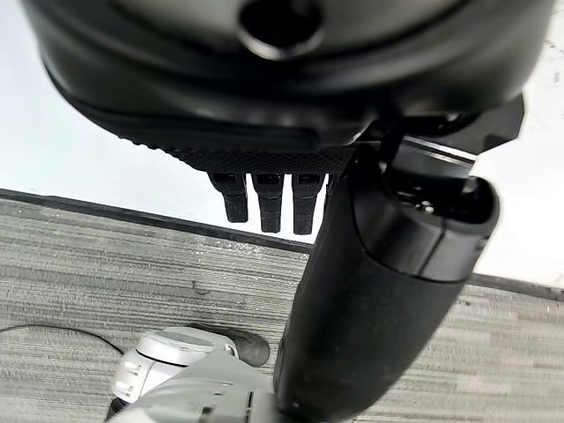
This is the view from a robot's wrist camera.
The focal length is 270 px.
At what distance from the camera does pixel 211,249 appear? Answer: About 611 mm
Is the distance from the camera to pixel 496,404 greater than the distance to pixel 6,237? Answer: Yes
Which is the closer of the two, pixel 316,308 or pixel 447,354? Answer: Pixel 316,308
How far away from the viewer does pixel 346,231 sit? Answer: About 68 mm
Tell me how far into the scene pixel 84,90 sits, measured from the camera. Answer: About 61 mm
